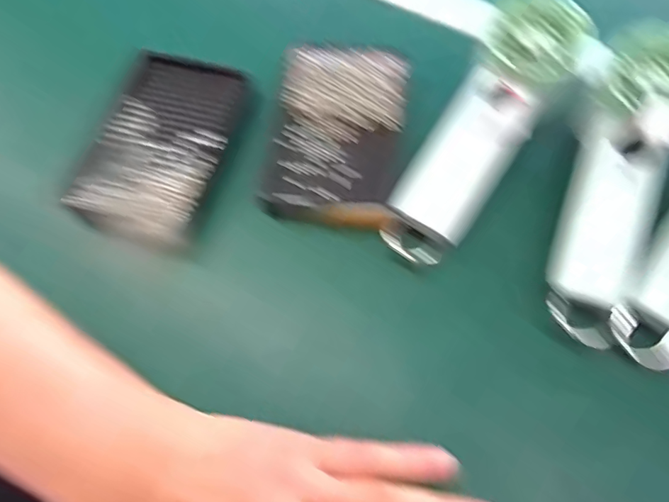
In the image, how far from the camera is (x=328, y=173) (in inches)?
12.84

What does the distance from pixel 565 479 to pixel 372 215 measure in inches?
10.38

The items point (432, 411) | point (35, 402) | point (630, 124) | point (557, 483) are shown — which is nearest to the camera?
point (35, 402)

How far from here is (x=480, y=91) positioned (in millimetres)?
307

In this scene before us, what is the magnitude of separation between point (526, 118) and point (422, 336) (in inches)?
11.84

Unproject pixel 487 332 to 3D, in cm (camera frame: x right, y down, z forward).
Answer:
(15.9, 8.5, 48.9)

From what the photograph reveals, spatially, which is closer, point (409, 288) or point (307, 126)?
point (307, 126)

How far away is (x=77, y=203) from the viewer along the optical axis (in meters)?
0.32

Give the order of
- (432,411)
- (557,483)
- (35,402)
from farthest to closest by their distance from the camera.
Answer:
(432,411) → (557,483) → (35,402)

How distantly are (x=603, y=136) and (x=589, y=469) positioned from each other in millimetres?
246

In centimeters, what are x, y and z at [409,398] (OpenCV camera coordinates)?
(8.5, 16.3, 52.7)

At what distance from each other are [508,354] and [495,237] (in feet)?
0.40

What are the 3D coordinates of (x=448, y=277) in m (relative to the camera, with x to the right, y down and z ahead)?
(0.131, 0.030, 0.538)

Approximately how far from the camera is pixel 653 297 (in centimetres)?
27.0

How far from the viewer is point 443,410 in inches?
19.52

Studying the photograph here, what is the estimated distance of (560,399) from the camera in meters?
0.40

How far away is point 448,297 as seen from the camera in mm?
535

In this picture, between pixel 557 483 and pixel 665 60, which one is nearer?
pixel 665 60

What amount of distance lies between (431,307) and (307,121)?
0.941 feet

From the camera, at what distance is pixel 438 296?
1.770 feet

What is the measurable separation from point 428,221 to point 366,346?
302 mm

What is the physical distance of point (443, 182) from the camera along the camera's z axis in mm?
307
